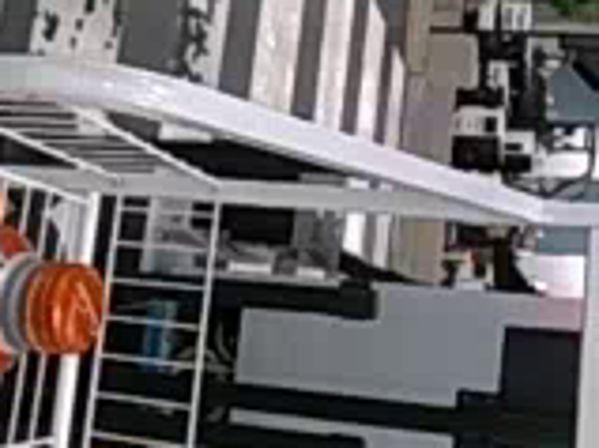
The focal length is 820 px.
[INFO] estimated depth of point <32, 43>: 1.9 m.
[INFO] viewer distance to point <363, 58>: 5.2 m.
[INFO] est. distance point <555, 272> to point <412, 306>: 6.5 m.
